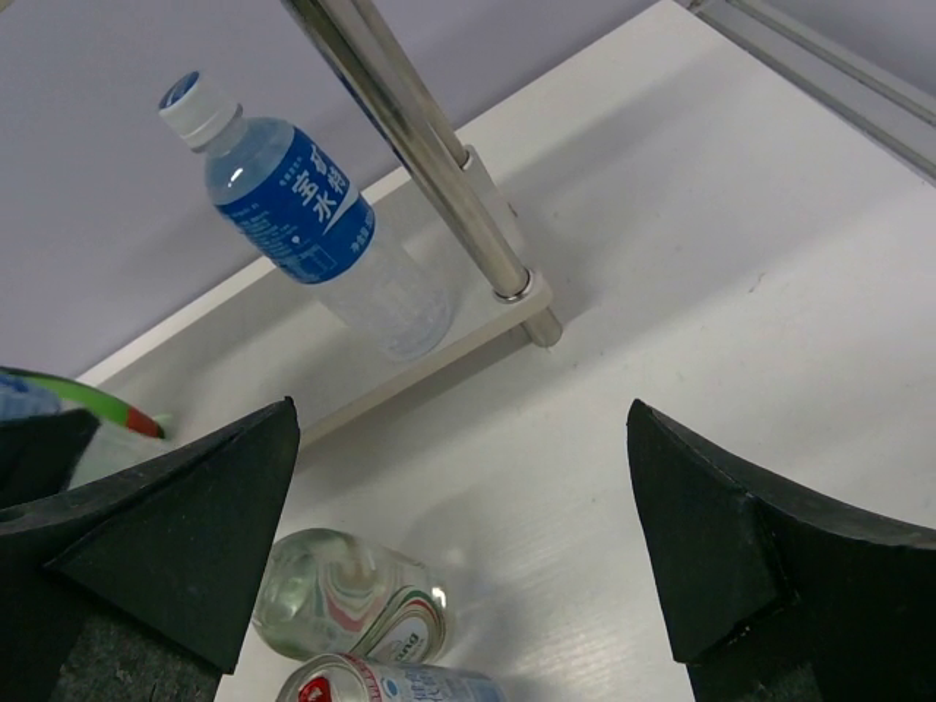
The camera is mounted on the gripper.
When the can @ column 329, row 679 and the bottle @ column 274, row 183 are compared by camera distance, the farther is the bottle.
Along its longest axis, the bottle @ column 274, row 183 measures 0.208 m.
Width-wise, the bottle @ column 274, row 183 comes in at 0.059 m.
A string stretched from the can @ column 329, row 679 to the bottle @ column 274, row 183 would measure 0.225 m.
